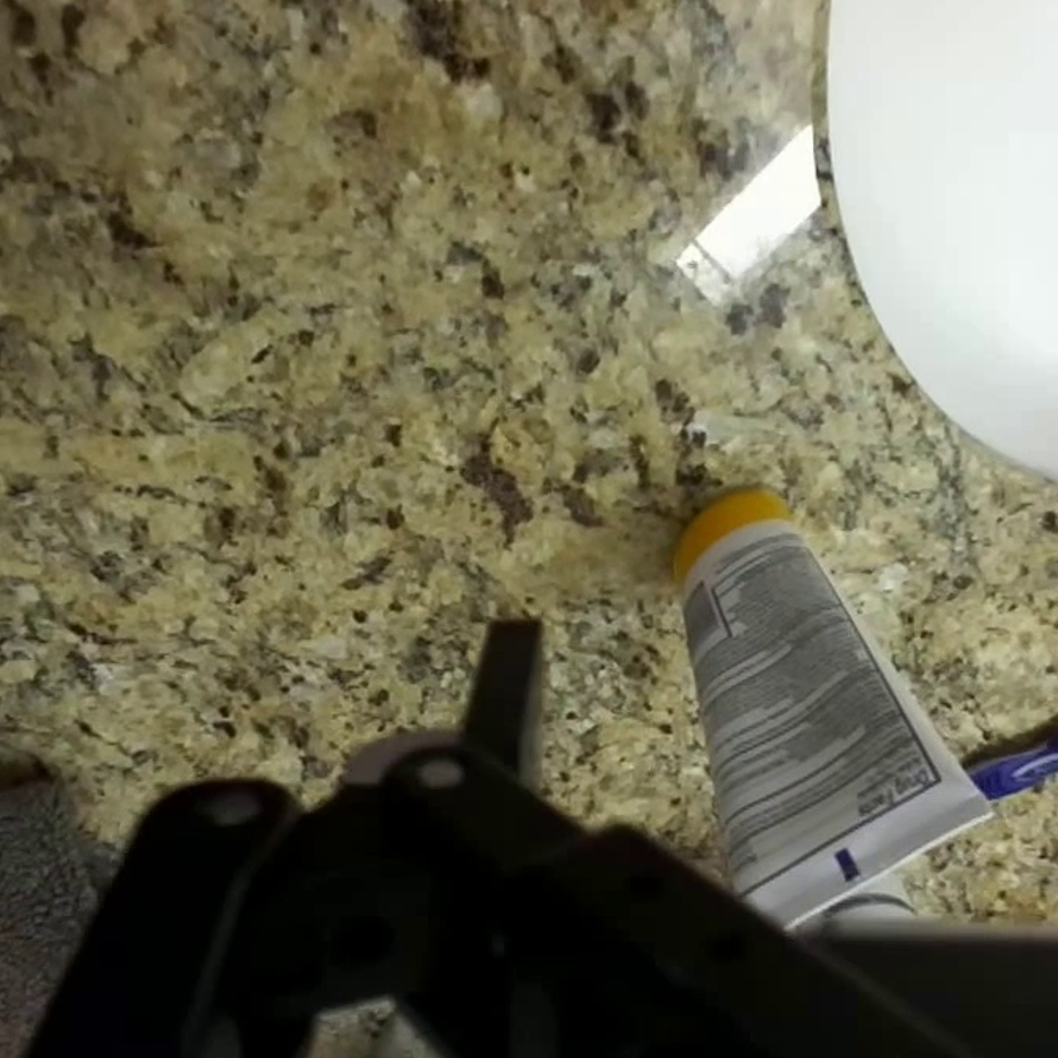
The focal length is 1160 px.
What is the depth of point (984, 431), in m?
0.382
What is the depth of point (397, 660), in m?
0.393
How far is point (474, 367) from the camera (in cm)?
35.1
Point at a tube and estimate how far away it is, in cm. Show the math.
Pixel: (806, 700)
Edges: (711, 774), (882, 655)
Size in the image = √((882 - 711)² + (774 - 655)²) = 208 px
Real size ≈ 5.1 cm
Depth = focal length · real size / size in the image = 1160 · 5.1 / 208 = 28.4 cm
